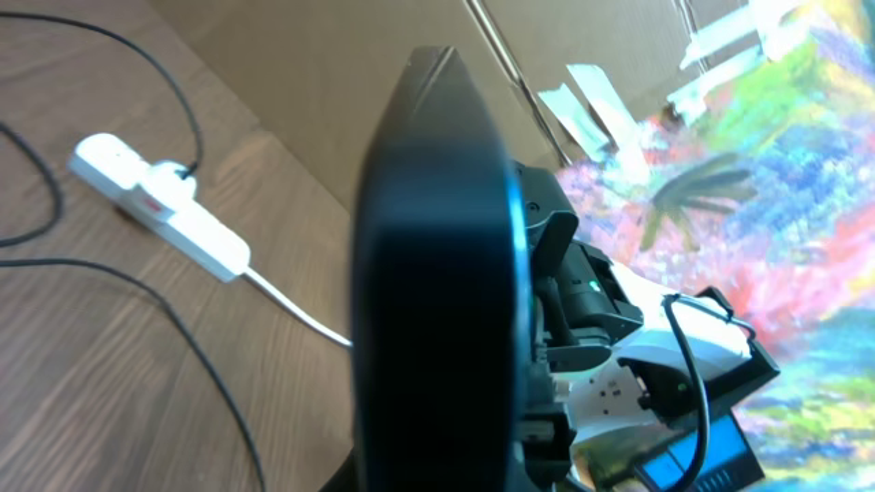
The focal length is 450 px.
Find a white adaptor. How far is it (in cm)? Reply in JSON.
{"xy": [146, 189], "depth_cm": 44.9}
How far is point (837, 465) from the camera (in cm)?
191.3
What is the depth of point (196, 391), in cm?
43.5
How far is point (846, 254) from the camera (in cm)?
115.9
